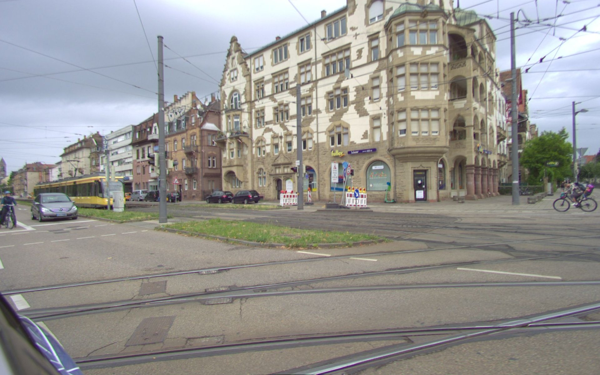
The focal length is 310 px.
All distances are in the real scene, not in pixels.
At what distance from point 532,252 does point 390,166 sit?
2095 cm

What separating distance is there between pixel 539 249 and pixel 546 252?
0.34m

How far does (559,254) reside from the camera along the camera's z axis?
21.4 ft

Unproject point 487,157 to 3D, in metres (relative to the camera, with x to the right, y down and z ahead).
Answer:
(19.63, -2.84, 31.80)

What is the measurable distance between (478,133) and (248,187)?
86.5ft

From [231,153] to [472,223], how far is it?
35.7 metres

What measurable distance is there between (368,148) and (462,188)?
38.6ft

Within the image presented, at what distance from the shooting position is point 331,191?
3214 cm

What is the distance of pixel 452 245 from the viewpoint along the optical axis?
7898mm

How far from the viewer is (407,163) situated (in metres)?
26.3

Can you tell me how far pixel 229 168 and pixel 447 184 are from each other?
26.2 m

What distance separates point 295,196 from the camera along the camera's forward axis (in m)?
29.0

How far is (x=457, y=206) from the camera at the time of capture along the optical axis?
2231 centimetres

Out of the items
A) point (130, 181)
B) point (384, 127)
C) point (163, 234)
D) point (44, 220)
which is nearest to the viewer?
point (163, 234)

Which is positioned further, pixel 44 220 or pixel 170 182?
pixel 170 182

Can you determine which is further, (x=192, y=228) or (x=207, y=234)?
(x=192, y=228)

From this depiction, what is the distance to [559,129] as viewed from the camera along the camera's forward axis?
45620mm

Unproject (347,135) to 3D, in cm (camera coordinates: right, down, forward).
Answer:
(513, -489, 3060)

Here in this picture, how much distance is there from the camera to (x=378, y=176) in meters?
28.5

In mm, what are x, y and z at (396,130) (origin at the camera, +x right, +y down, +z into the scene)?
(8346, -4508, 25852)

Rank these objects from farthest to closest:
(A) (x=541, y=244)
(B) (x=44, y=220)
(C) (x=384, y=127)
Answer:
(C) (x=384, y=127), (B) (x=44, y=220), (A) (x=541, y=244)

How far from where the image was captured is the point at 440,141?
25.2 metres

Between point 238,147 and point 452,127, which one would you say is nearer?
point 452,127
